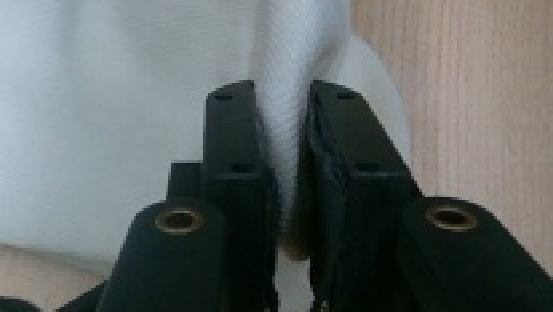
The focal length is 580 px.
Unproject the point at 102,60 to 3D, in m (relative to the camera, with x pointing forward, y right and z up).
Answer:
(0.125, -0.038, 0.021)

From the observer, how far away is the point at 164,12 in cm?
12.2

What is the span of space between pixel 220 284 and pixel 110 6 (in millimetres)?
84

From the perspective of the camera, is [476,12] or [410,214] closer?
[410,214]

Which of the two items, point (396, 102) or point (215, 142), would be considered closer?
point (215, 142)

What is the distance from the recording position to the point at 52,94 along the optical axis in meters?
0.126

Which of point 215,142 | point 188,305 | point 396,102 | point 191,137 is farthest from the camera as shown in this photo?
point 396,102

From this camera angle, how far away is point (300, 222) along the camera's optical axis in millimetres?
102

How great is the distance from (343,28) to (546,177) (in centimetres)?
5.9

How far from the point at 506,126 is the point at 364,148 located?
0.068m

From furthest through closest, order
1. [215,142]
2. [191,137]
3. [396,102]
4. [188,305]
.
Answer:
[396,102], [191,137], [215,142], [188,305]

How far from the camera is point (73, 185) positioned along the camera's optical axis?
0.399 feet

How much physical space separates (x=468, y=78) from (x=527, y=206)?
34 mm

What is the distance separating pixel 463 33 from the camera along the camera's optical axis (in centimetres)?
14.9

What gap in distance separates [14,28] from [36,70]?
12 mm

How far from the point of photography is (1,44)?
0.424 ft

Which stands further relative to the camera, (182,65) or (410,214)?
(182,65)

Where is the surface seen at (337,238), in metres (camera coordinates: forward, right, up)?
(0.084, 0.009, -0.012)

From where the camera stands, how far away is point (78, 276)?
12.5 centimetres

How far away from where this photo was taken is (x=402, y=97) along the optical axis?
0.144 meters

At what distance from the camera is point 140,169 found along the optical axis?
0.394ft

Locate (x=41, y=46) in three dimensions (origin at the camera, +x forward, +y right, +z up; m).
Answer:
(0.128, -0.054, 0.025)
